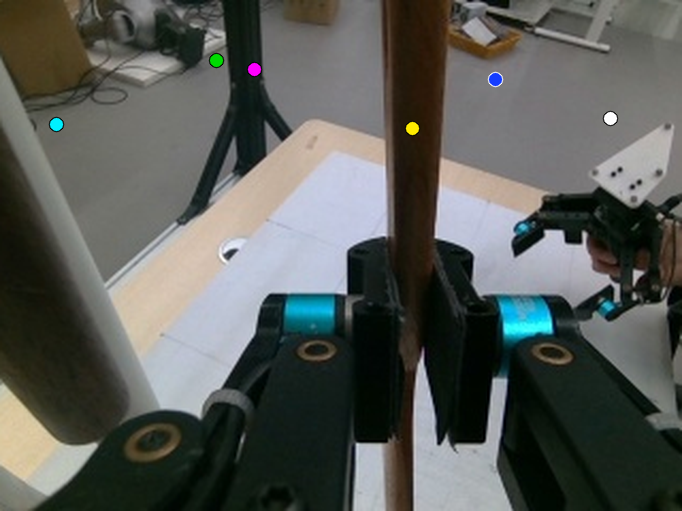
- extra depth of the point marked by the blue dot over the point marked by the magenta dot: 108 centimetres
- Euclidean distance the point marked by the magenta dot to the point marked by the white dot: 186 centimetres
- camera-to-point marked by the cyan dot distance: 187 centimetres
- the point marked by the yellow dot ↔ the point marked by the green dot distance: 259 centimetres
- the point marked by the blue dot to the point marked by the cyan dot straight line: 213 centimetres
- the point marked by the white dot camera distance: 230 centimetres
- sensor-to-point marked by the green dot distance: 238 centimetres
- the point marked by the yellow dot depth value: 7 centimetres
